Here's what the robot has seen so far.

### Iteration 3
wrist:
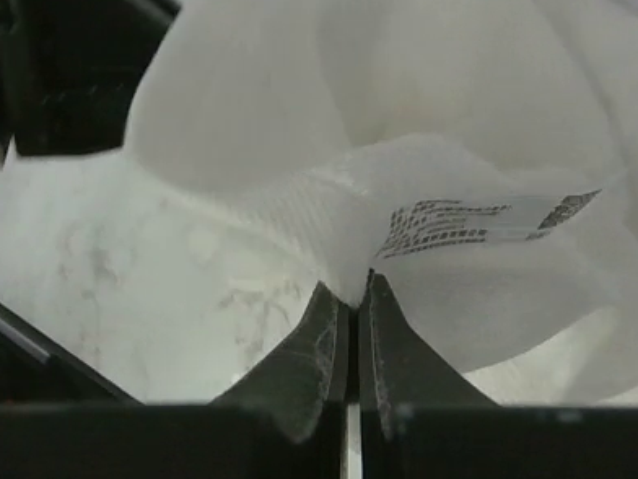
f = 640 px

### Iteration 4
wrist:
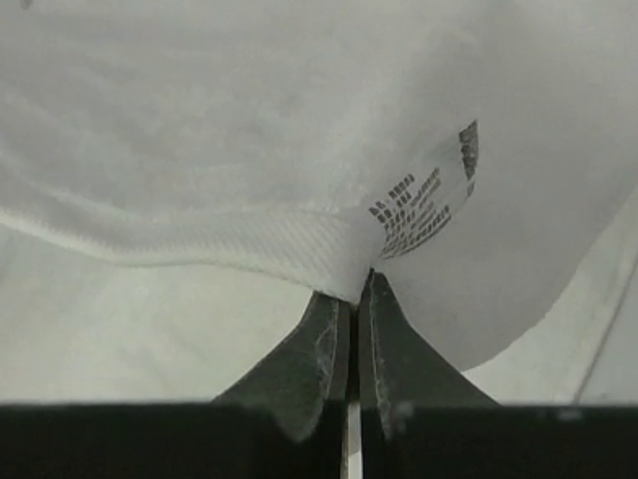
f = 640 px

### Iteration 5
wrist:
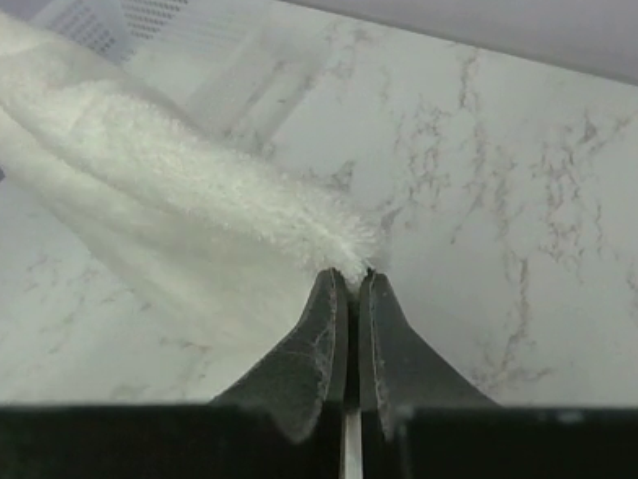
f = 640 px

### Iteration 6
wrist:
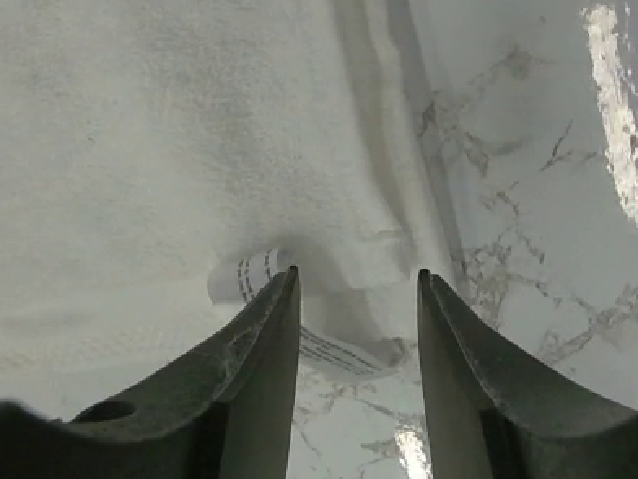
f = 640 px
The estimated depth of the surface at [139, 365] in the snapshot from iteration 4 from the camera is 43.6 centimetres.
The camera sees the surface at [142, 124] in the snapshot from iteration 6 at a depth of 20.9 centimetres.
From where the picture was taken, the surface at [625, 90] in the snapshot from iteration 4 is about 31.5 centimetres away.
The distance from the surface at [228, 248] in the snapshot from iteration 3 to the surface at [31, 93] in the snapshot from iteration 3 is 25.0 centimetres.
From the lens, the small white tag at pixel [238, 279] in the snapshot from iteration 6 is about 20.1 centimetres away.
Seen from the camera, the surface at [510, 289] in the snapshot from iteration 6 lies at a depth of 20.1 centimetres.
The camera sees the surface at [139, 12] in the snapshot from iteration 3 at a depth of 20.4 centimetres.
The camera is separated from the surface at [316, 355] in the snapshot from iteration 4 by 9.6 centimetres.
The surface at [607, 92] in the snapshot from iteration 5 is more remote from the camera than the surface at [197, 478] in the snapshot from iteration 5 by 64.7 centimetres.
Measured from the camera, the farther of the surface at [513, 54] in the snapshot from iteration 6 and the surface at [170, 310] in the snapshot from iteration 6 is the surface at [170, 310] in the snapshot from iteration 6.
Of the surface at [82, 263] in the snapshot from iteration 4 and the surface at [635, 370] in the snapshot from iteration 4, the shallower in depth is the surface at [635, 370] in the snapshot from iteration 4.
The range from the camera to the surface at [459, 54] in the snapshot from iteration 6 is 17.6 centimetres.
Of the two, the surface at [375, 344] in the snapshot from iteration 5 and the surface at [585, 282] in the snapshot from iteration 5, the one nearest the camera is the surface at [375, 344] in the snapshot from iteration 5.
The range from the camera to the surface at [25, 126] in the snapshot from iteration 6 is 21.8 centimetres.
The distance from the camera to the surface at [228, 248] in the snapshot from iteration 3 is 44.6 centimetres.
